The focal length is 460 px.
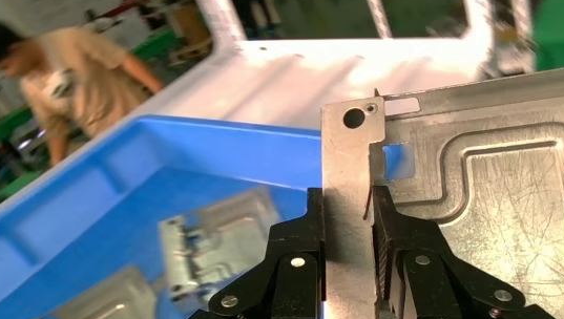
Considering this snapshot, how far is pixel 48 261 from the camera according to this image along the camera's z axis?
47.7 centimetres

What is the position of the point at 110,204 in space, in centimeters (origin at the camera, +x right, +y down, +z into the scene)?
(-19.0, 5.1, 52.4)

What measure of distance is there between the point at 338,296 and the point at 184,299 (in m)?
0.245

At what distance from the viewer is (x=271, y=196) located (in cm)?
44.1

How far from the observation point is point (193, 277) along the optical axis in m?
0.378

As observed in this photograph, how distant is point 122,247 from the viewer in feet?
1.496

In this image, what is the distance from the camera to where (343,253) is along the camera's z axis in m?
0.154

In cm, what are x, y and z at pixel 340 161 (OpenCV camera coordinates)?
(2.2, 0.1, 16.7)

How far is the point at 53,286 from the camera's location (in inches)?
17.31

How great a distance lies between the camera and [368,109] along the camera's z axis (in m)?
0.173

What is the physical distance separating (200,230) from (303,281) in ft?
1.066

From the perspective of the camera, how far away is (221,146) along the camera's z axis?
1.575 feet

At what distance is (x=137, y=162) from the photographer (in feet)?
1.798

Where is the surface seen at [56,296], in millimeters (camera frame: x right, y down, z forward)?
(-206, 126, 426)
